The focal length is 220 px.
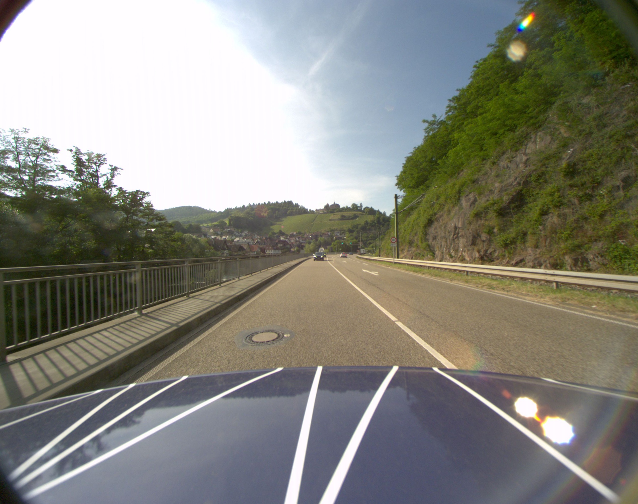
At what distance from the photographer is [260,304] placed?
295 inches

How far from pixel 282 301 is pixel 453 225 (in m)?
24.0

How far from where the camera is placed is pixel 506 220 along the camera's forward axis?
18.1 m

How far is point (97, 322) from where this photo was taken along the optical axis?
423 centimetres

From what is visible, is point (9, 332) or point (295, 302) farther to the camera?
point (295, 302)

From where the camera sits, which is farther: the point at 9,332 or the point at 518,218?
the point at 518,218

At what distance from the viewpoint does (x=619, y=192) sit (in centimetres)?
1186

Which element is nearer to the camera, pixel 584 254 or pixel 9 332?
pixel 9 332

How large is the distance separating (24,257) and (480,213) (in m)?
40.4

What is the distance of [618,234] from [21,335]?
21286mm

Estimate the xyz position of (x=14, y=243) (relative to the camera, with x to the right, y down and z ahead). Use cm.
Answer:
(-2841, -101, 2082)

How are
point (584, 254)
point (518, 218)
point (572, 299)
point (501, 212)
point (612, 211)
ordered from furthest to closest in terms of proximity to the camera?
1. point (501, 212)
2. point (518, 218)
3. point (584, 254)
4. point (612, 211)
5. point (572, 299)

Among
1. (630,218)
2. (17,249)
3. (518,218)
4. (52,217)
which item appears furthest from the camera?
(52,217)

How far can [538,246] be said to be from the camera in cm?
1514

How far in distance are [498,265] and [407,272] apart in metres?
8.39

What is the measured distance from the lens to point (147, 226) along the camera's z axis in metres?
41.6

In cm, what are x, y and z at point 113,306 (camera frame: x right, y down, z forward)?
(-416, 103, 451)

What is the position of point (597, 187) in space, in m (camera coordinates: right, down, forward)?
(16.11, -3.87, 13.02)

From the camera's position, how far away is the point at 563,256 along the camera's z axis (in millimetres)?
13828

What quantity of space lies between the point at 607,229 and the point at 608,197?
216 cm

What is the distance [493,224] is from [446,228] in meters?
7.65

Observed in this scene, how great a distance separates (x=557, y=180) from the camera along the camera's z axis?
14938 mm

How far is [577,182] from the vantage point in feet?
44.8
